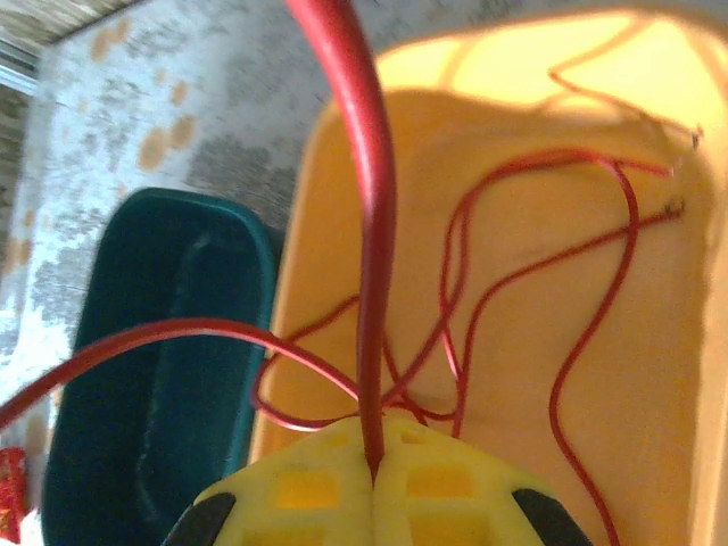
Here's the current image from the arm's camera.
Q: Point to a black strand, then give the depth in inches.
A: There isn't a black strand in this view.
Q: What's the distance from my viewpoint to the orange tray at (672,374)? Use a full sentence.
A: The depth of the orange tray at (672,374) is 6.5 in.
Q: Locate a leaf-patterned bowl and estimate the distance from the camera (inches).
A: I don't see a leaf-patterned bowl.
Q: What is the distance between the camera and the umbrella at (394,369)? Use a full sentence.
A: I can't tell, because I don't see any umbrella.
